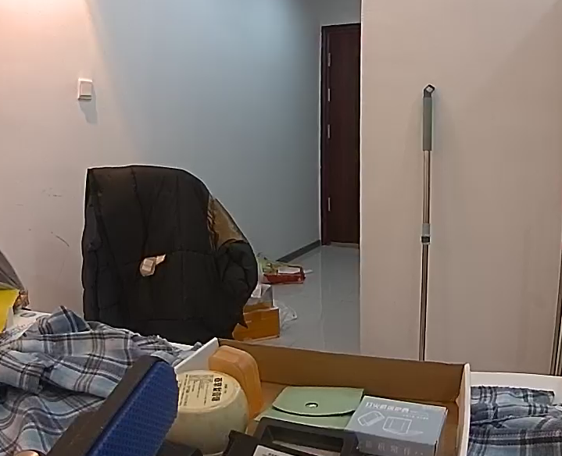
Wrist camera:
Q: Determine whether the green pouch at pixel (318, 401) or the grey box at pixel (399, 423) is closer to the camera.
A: The grey box
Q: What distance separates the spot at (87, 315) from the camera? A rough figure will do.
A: 169 cm
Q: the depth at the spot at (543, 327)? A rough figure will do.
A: 152 cm
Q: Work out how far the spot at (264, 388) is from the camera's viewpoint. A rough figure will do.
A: 43 cm
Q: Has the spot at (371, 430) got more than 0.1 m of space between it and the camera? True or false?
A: True
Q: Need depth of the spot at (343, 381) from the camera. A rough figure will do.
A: 41 cm
